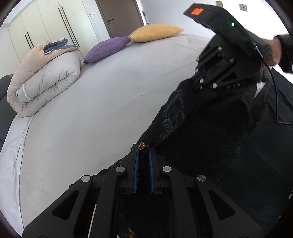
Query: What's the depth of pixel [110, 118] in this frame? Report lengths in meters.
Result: About 0.330m.
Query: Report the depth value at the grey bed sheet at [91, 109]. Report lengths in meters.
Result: About 0.387m.
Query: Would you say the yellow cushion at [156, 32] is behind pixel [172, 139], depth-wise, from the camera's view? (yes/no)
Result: Yes.
